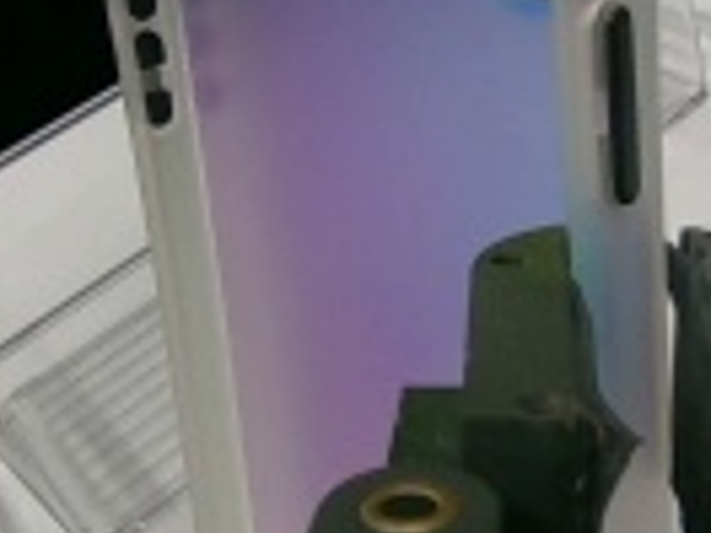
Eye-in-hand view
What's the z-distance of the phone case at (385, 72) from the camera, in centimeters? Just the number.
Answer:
13
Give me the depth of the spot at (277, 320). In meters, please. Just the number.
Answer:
0.15
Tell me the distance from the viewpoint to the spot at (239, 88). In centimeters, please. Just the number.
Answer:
14
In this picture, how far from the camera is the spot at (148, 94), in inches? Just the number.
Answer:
6
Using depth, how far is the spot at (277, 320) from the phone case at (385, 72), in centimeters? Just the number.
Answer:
4
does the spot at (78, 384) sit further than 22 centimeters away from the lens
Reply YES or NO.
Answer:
YES
